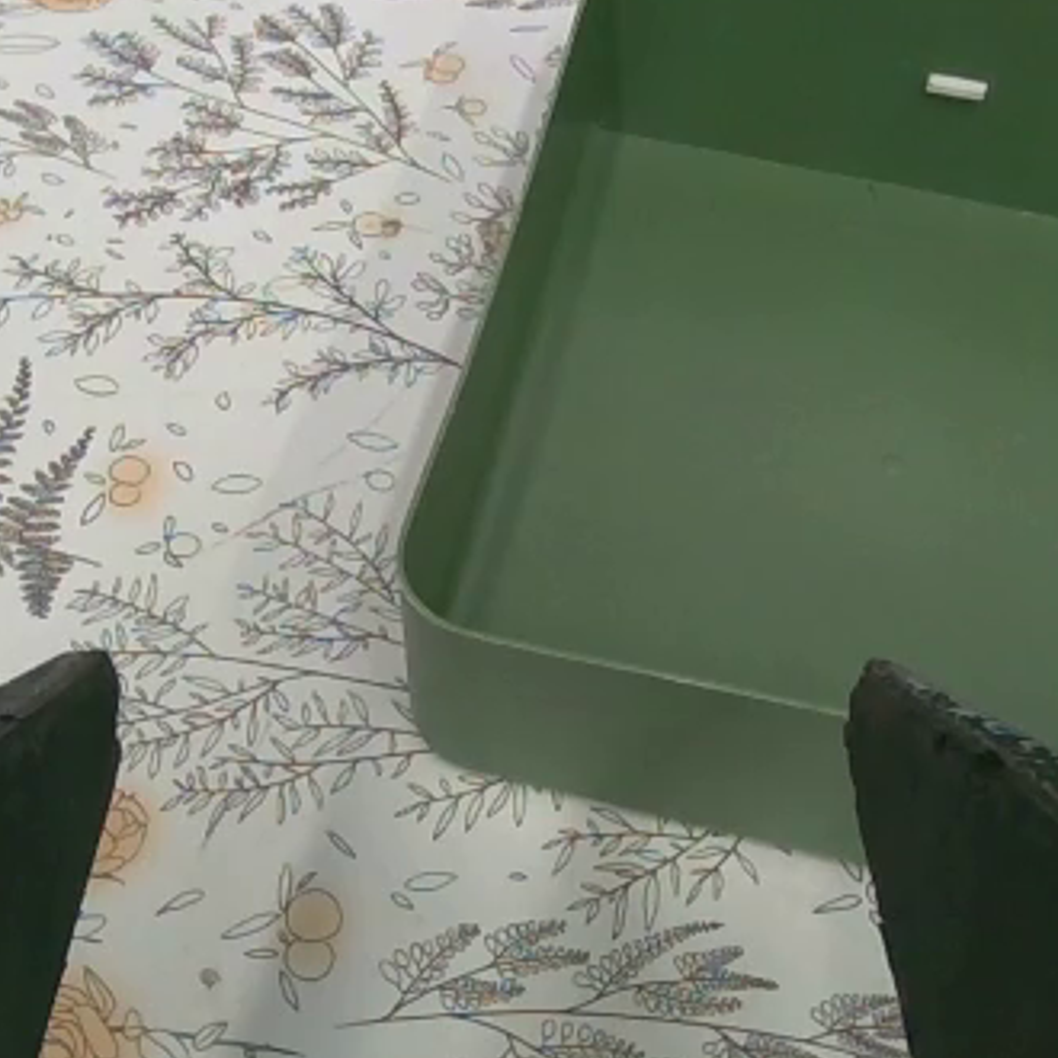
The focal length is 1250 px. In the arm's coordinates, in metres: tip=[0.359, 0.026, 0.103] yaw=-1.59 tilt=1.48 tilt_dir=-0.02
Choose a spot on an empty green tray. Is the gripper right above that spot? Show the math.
Empty green tray: at (742, 710)
Going straight down, the gripper lands at: (460, 932)
Gap right in the picture ≈ 0.042 m
Gap up in the picture ≈ 0.017 m
Picture right, in the arm's axes = (cos(yaw), sin(yaw)) = (cos(-1.59), sin(-1.59)) = (-0.019, -1.000)
Picture up, in the arm's axes = (-sin(yaw), cos(yaw)) = (1.000, -0.019)
Move = gap right · picture right + gap up · picture up = 0.042 · (-0.019, -1.000) + 0.017 · (1.000, -0.019) = (0.016, -0.042) m
New position = tip + move = (0.359, 0.026) + (0.016, -0.042) = (0.375, -0.016) m
Length of the move = √(0.016² + (-0.042)²) = 0.045 m
Lined up (within 0.02 m)? 0.045 ≥ 0.02, so no
